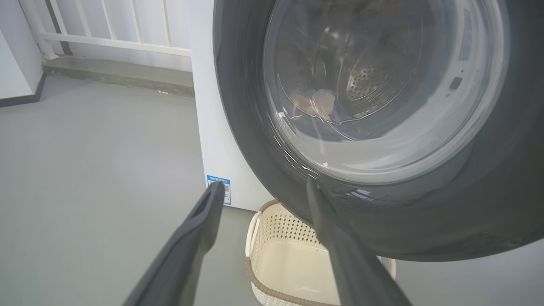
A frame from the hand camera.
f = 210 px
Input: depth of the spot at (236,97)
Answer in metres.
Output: Approximately 0.386 m.
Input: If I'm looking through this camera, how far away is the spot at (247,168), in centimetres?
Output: Depth: 51.9 cm.
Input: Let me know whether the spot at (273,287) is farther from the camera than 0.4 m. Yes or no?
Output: Yes
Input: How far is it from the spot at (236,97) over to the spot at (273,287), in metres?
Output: approx 0.432 m
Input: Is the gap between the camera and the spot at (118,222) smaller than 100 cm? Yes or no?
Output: Yes
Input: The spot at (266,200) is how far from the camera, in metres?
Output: Depth: 0.576 m.
